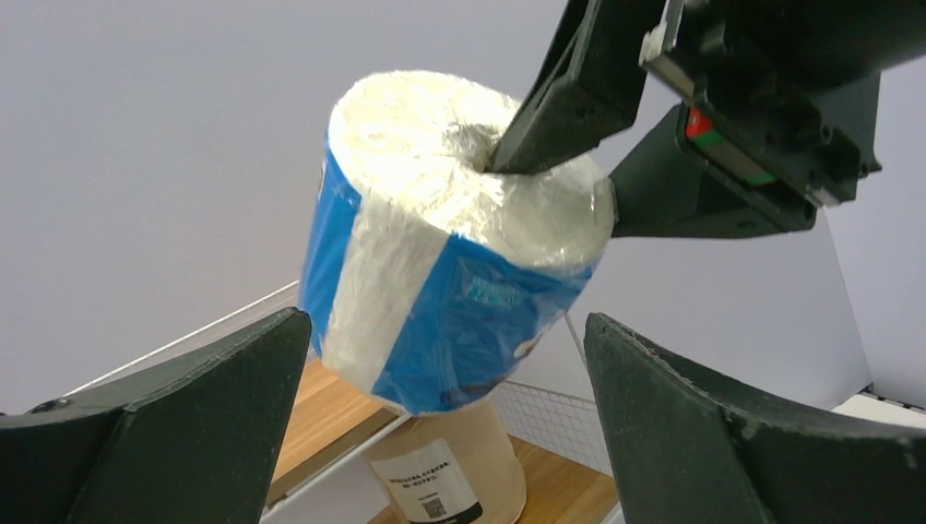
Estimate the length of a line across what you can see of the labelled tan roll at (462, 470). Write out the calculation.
Real span ≈ 10.3 cm
Edge pixels: (386, 491), (516, 457)
Span in the image = √((516 − 386)² + (491 − 457)²) = 134 px
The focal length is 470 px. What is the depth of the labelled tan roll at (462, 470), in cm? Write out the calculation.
Depth = focal length × real span ÷ span in the image = 470 × 10.3 ÷ 134 = 36.1 cm
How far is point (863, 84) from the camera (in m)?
0.125
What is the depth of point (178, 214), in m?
0.397
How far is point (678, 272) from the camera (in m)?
0.560
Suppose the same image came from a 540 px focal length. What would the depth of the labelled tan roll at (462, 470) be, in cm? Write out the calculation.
Depth = focal length × real span ÷ span in the image = 540 × 10.3 ÷ 134 = 41.5 cm
